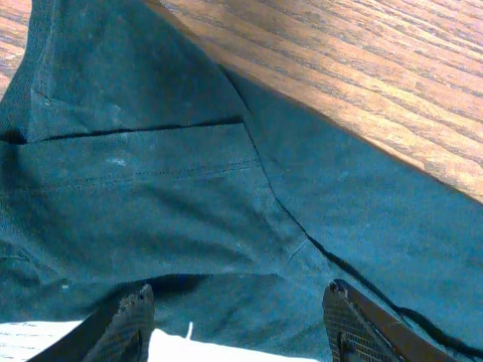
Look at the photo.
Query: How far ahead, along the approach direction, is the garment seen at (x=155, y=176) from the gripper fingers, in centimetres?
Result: Roughly 9.3 centimetres.
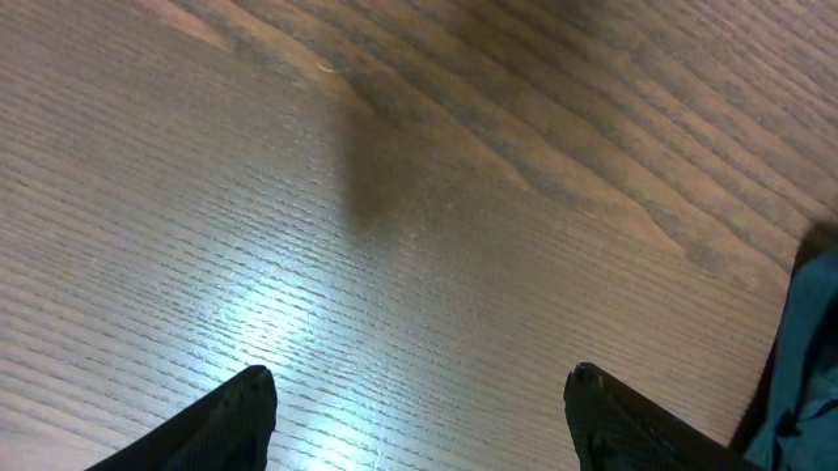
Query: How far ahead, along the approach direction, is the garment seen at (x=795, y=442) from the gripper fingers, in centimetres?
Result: Roughly 8.7 centimetres.
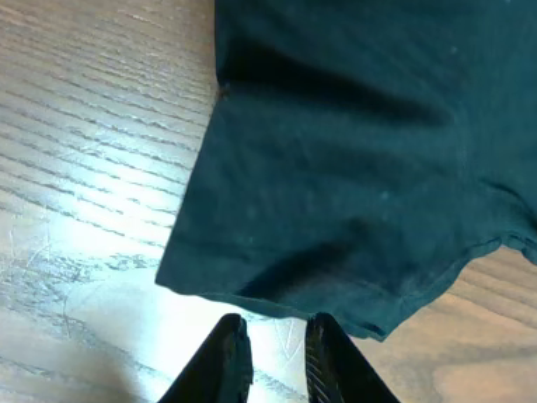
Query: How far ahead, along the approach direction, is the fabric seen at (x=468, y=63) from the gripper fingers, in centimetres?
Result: Roughly 13.4 centimetres.
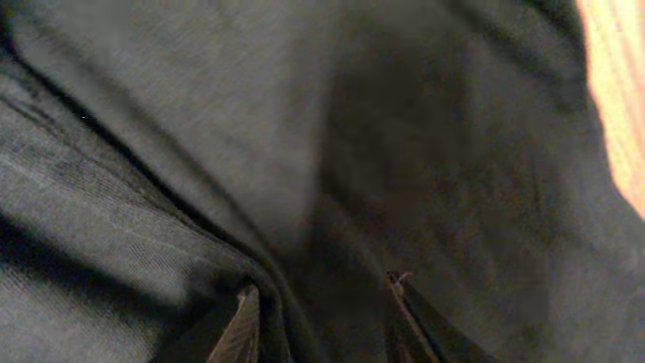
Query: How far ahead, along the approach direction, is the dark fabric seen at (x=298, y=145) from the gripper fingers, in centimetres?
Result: Roughly 2.9 centimetres.
